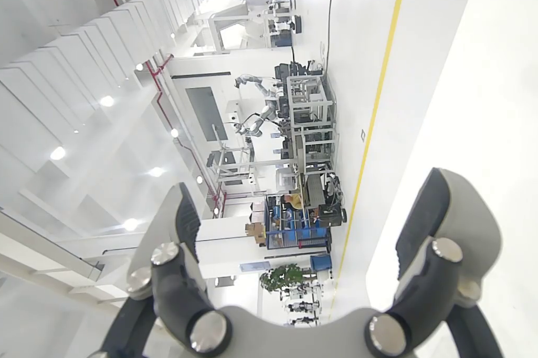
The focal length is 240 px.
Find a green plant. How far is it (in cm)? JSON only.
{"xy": [288, 274], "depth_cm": 560.3}
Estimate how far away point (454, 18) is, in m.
1.25
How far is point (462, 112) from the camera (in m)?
0.30
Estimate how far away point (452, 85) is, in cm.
31.5
